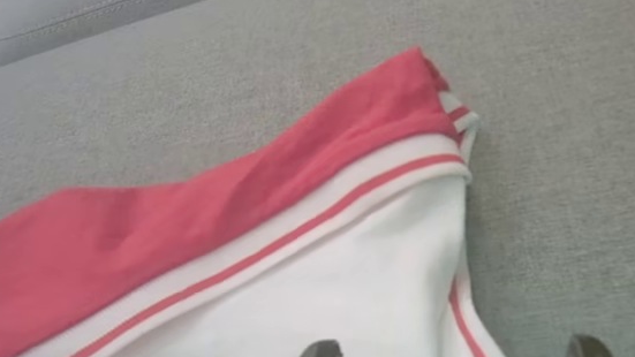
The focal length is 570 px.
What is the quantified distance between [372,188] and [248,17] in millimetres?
220

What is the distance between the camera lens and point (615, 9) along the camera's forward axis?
0.835ft

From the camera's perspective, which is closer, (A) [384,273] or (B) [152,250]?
(A) [384,273]

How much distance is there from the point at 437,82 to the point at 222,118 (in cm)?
11.4

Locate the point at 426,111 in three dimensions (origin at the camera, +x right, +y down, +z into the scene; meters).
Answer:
(0.037, -0.023, 0.200)

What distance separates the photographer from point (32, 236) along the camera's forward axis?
227 mm

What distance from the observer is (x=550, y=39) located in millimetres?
252

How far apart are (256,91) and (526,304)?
0.178 metres

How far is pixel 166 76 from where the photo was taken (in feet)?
1.123

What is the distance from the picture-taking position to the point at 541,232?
179mm

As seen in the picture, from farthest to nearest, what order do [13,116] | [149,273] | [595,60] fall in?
[13,116], [595,60], [149,273]

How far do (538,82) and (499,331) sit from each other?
11.8 cm

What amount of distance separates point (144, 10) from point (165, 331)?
510 mm

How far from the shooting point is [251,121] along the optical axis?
10.93 inches

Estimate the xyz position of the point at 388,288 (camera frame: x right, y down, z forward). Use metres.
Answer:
(0.020, 0.031, 0.164)

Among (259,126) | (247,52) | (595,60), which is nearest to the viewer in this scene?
(595,60)

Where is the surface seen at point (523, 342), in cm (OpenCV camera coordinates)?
(5.9, 4.7, 15.4)

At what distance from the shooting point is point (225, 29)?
14.66 inches

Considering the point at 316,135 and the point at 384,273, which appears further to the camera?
the point at 316,135

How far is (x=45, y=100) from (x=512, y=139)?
0.279m

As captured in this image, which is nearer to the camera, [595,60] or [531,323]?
[531,323]

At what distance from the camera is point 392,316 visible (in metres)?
0.157

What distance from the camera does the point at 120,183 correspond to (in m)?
0.278
